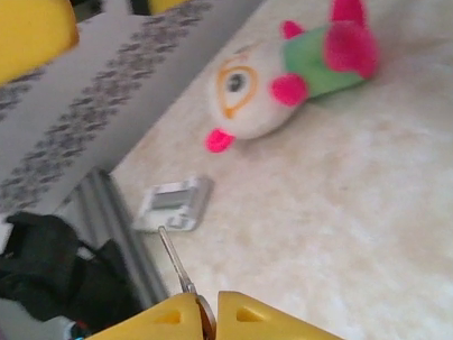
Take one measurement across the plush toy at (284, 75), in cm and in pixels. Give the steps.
Real size: about 17.3 cm
Endpoints: (215, 119), (366, 25)
Size in the image = sqrt((366 - 215)^2 + (119 - 25)^2) = 178 px
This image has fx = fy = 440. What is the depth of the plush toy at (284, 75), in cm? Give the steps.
Distance from the camera = focal length * real size / size in the image = 440 * 17.3 / 178 = 42.8 cm
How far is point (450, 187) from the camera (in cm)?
32.2
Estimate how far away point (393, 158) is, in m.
0.370
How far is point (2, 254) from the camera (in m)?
0.408
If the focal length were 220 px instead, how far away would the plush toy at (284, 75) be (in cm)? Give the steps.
Distance from the camera = focal length * real size / size in the image = 220 * 17.3 / 178 = 21.4 cm
